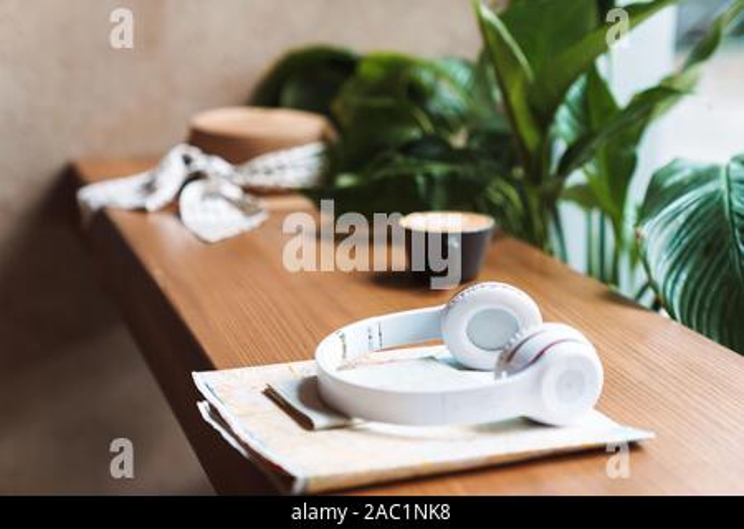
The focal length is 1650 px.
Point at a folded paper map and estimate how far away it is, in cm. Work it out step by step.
Position in the image: (366, 447)
Edge pixels: (204, 417), (650, 437)
Apparent size = √((650 - 204)² + (437 - 417)²) = 446 px
True size ≈ 28.8 cm
Distance = focal length × true size / apparent size = 1650 × 28.8 / 446 = 106.5 cm
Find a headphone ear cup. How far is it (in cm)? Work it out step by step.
Position in the image: (556, 372)
Edge pixels: (524, 331), (586, 412)
Apparent size = √((586 - 524)² + (412 - 331)²) = 102 px
True size ≈ 6.5 cm
Distance = focal length × true size / apparent size = 1650 × 6.5 / 102 = 105.1 cm
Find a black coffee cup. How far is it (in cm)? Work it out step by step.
Position in the image: (447, 245)
Edge pixels: (405, 250), (490, 240)
Apparent size = √((490 - 405)² + (250 - 240)²) = 86 px
True size ≈ 7.3 cm
Distance = focal length × true size / apparent size = 1650 × 7.3 / 86 = 140.1 cm
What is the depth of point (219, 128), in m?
1.756
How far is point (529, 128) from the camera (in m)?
1.558
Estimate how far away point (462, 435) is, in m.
1.064
